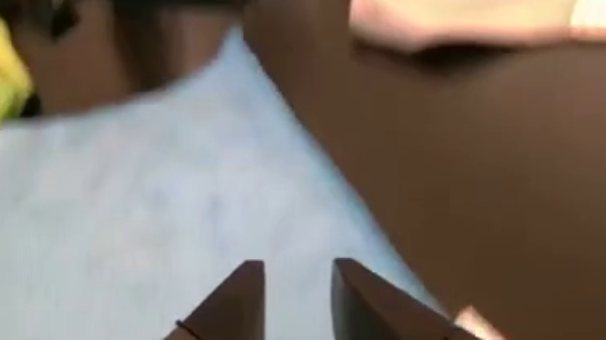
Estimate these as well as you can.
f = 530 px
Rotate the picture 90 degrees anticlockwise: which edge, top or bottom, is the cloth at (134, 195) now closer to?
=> bottom
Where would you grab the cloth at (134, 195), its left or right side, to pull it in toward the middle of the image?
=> right
